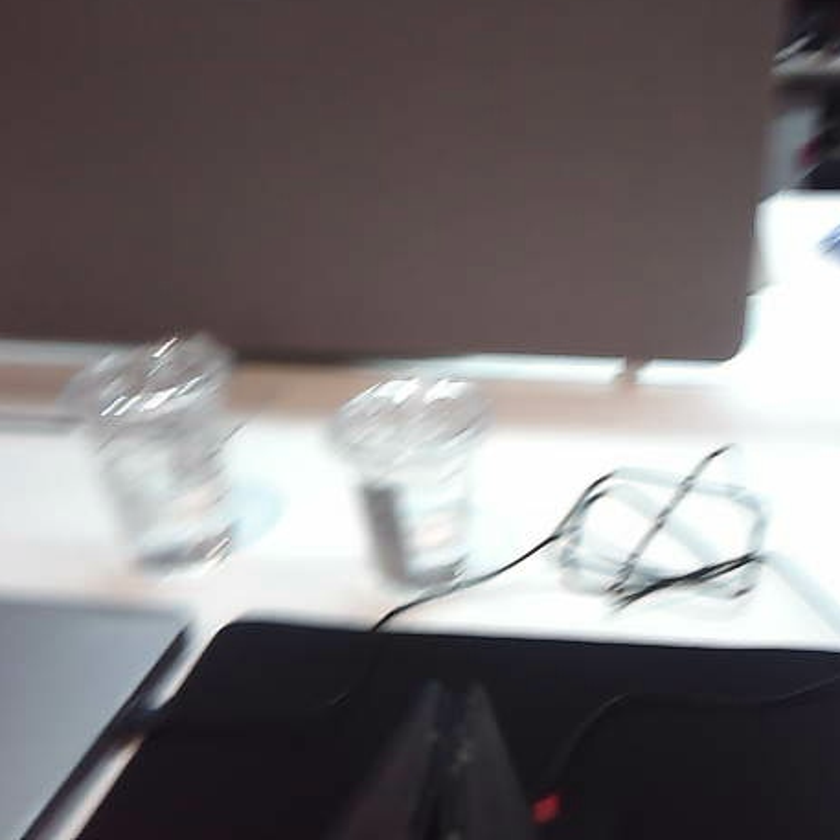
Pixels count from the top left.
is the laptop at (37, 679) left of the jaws Yes
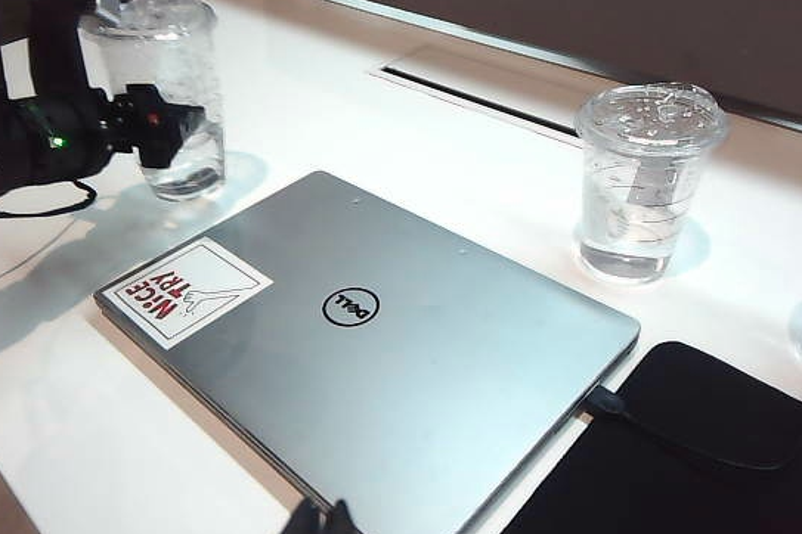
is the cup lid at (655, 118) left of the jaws No
